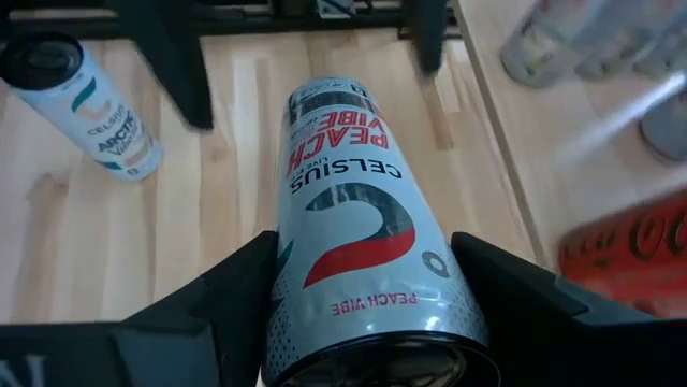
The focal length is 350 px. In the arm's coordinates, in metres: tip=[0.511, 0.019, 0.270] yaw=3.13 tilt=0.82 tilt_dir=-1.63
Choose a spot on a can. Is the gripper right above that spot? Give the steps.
Can: at (360, 242)
Spot straight below the gripper: (375, 249)
Gap right in the image ≈ -0.008 m
Gap up in the image ≈ -0.007 m
Image right, in the arm's axes = (cos(yaw), sin(yaw)) = (cos(3.13), sin(3.13)) = (-1.000, 0.012)
Image up, in the arm's axes = (-sin(yaw), cos(yaw)) = (-0.012, -1.000)
Move = gap right × image right + gap up × image up = -0.008 × (-1.000, 0.012) + (-0.007) × (-0.012, -1.000) = (0.008, 0.007) m
Goal = tip + move = (0.511, 0.019) + (0.008, 0.007) = (0.519, 0.026) m
Distance to move = √(0.008² + 0.007²) = 0.011 m
Lined up (within 0.02 m)? 0.011 < 0.02, so yes
